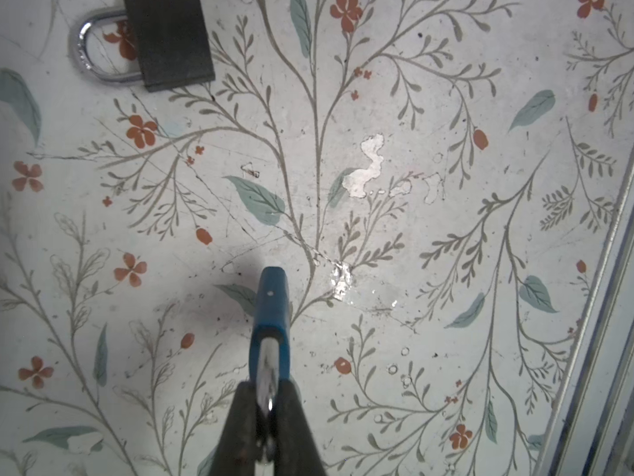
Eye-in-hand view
the spot at (211, 210) camera range (mm) = 131
the spot at (540, 226) distance to camera (mm) = 196
the spot at (613, 426) depth value (mm) = 249
far object the spot at (103, 76) vs the spot at (366, 159) = spot at (366, 159)
